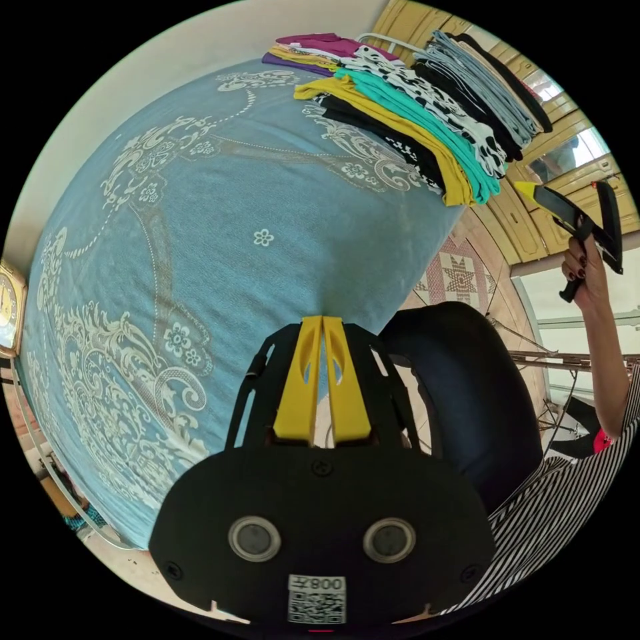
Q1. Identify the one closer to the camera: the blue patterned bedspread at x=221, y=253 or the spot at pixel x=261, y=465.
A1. spot at pixel x=261, y=465

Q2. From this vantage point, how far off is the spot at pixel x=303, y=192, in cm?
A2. 23.4

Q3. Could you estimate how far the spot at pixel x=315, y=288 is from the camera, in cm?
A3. 22.8

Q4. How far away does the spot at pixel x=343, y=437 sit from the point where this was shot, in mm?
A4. 62

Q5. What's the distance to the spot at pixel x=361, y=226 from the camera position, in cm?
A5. 24.1

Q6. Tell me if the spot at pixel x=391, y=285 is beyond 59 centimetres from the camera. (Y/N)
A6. N.

